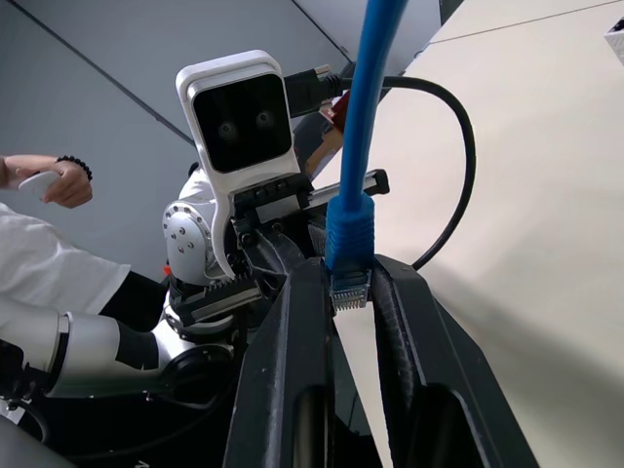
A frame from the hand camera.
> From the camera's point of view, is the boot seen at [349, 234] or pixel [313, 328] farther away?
The boot seen at [349, 234].
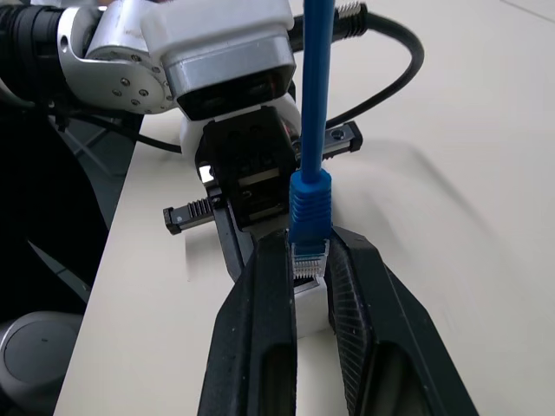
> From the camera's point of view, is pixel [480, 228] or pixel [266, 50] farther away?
Pixel [480, 228].
